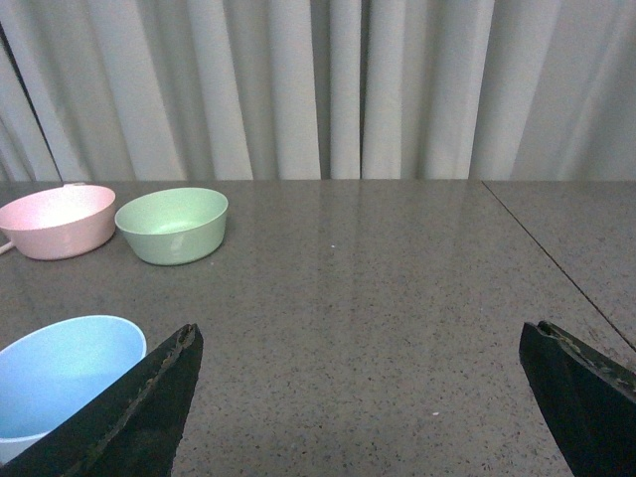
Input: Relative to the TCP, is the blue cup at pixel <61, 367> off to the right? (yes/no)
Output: No
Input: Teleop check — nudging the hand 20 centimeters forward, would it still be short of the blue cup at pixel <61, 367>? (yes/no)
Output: No
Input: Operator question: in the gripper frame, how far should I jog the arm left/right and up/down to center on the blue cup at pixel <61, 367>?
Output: 15.6 centimeters to the left / 10.5 centimeters down
